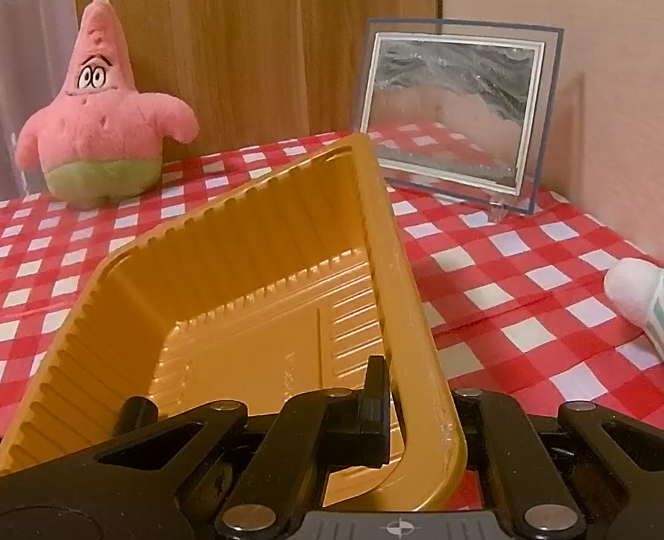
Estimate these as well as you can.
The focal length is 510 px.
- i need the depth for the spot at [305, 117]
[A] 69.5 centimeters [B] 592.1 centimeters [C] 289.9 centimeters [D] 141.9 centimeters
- A
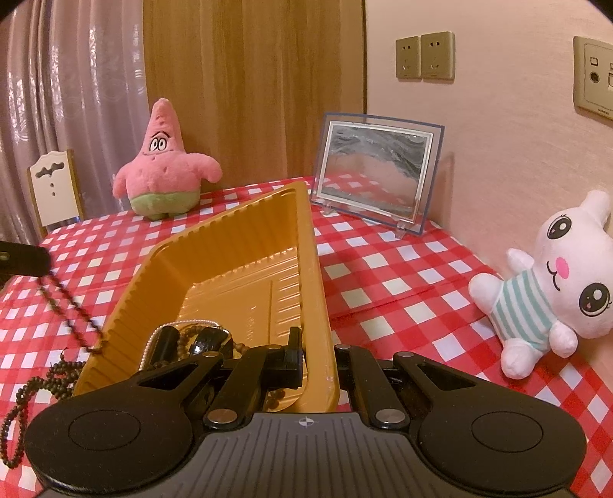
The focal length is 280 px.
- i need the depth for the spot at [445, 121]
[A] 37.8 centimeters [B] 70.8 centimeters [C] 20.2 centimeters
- A
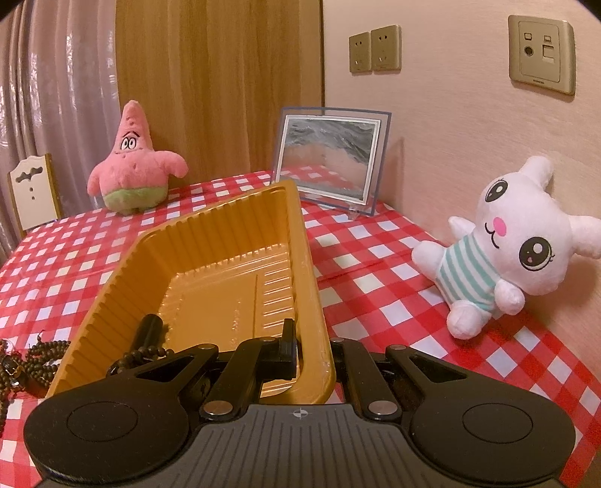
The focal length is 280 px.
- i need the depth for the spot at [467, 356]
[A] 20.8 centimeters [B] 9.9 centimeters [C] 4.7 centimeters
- A
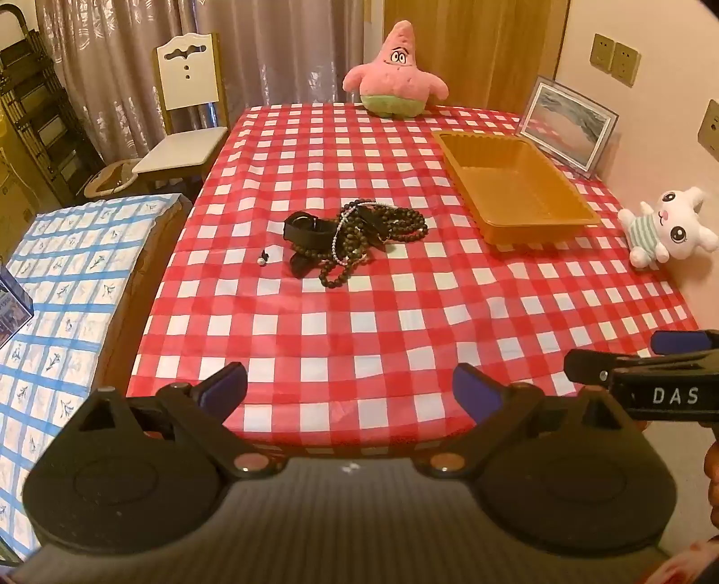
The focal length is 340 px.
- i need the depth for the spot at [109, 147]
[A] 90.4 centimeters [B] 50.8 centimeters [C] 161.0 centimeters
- C
